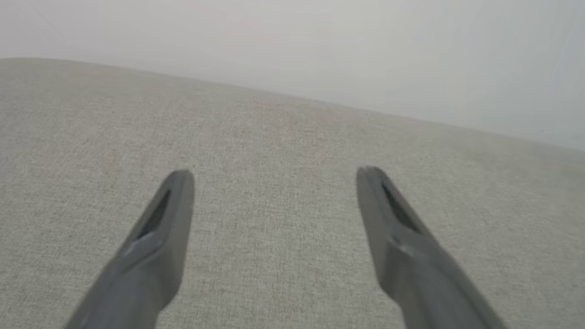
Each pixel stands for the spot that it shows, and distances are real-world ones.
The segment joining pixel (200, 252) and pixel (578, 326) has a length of 0.247 m.
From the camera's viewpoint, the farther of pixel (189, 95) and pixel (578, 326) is pixel (189, 95).
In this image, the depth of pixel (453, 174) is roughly 0.395 m.
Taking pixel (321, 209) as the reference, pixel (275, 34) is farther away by 0.287 m.
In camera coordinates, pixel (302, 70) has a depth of 0.638 m.
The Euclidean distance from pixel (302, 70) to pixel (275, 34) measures 0.072 m.
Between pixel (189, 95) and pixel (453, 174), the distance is 0.276 m.
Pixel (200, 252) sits 0.263 m from the camera.
